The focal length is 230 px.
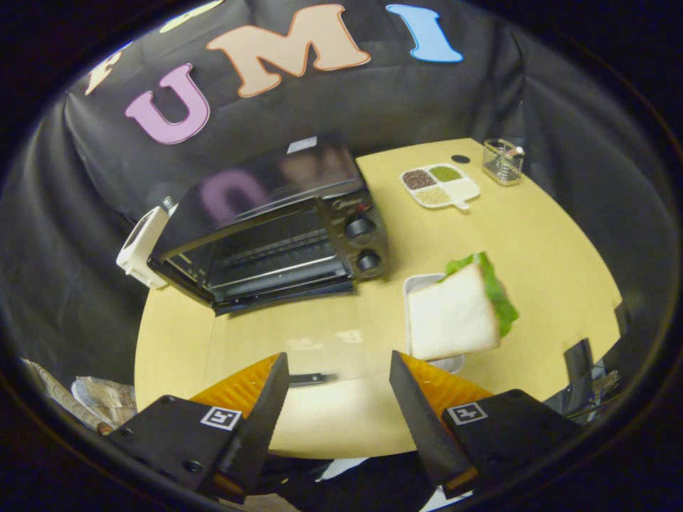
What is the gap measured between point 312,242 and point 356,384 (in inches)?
10.85

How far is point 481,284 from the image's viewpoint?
0.694 ft

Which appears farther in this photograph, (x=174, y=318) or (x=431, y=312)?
(x=174, y=318)

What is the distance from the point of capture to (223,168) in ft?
2.117

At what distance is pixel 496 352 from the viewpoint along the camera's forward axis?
25.3 centimetres

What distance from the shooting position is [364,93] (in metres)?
0.491

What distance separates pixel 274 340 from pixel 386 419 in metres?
0.226

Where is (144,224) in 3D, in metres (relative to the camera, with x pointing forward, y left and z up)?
(0.490, 0.569, 0.114)

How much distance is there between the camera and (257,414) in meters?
0.071

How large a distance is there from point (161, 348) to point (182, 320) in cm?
11.3

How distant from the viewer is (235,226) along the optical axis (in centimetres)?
25.3

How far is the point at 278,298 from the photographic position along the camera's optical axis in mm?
368

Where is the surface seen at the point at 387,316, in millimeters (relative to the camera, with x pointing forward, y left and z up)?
(335, -69, -103)

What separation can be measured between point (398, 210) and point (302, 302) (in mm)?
287

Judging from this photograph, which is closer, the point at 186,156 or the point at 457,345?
the point at 457,345

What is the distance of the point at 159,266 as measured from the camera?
0.277m

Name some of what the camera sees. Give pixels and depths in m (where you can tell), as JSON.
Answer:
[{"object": "round wooden table", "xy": [548, 256]}, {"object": "white box", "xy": [140, 245]}, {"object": "small grey tray", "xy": [415, 284], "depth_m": 0.322}, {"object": "clear holder", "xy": [502, 161]}, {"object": "black toaster oven", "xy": [279, 228], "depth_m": 0.440}]

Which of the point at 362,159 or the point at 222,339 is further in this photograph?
the point at 362,159
